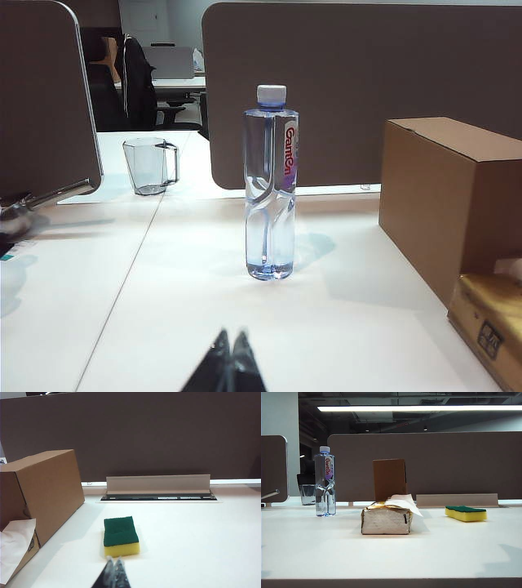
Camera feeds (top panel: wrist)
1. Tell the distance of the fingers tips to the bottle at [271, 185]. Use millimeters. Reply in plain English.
332 mm, roughly.
